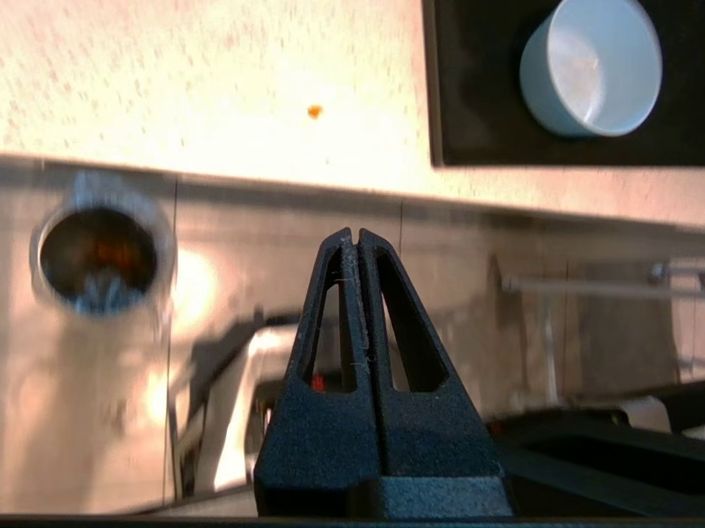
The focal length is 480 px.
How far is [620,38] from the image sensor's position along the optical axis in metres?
0.43

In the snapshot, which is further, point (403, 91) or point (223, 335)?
point (223, 335)

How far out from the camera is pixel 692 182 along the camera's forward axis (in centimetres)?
51.9

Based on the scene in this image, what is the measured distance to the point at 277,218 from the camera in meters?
1.16

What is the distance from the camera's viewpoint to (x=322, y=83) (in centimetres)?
36.1

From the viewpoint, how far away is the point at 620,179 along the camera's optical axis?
0.48 m

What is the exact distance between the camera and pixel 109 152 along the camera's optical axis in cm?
30.2

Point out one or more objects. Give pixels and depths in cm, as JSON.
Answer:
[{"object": "dish", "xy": [592, 67], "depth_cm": 45.6}, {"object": "trash bin", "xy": [100, 252], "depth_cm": 82.2}]

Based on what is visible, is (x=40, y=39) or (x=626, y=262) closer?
(x=40, y=39)

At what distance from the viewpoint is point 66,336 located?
0.97 m

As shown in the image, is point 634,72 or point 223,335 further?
point 223,335

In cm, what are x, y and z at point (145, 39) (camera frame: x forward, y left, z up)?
(31.1, 14.0, 15.1)

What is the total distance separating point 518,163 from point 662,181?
181 millimetres

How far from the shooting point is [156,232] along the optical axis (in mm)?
796

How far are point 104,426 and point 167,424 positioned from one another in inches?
5.30

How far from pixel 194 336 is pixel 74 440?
13.22 inches

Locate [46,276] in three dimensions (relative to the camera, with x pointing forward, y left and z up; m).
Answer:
(0.727, 0.494, -0.020)

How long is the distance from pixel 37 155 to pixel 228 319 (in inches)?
33.70
